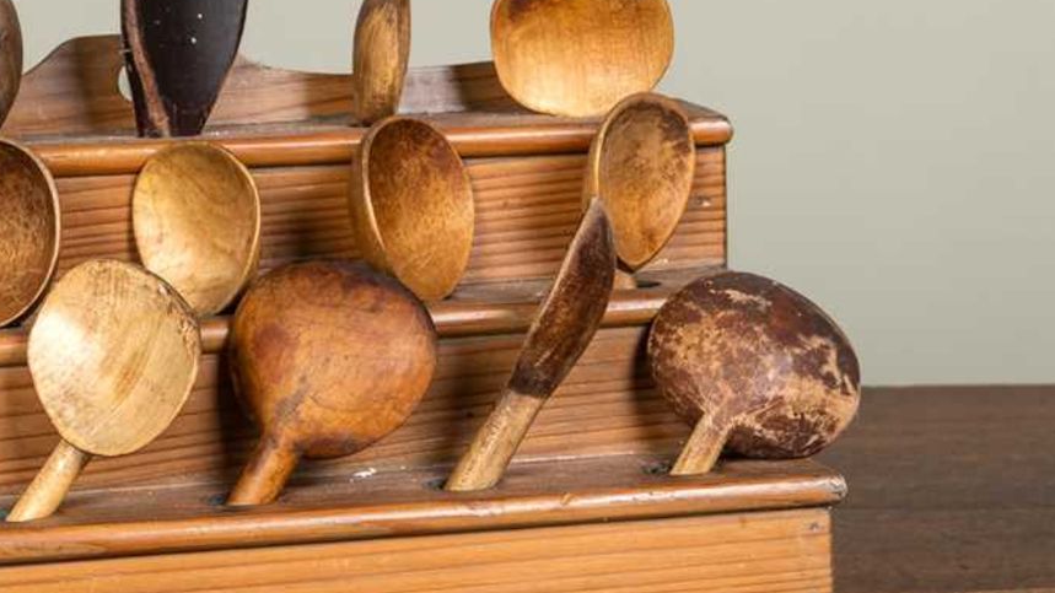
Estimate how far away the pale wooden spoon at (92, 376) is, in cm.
87.5
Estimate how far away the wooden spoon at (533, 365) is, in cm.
90.4
